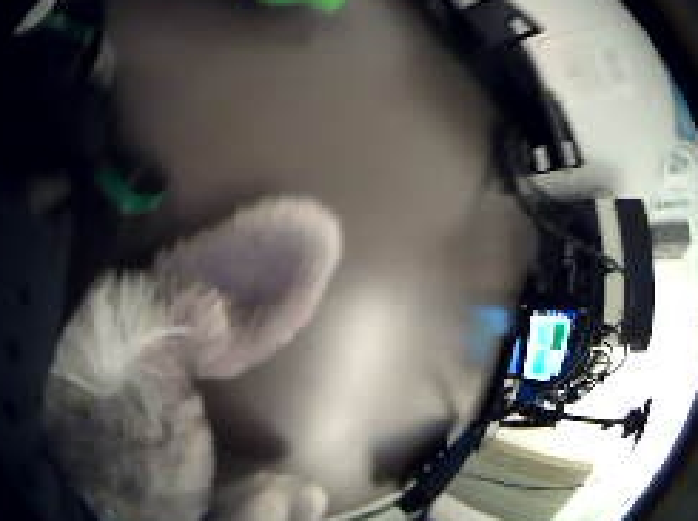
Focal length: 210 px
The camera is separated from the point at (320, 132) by 84 millimeters.
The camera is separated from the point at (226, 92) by 59 millimeters.
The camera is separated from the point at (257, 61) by 65 millimeters.
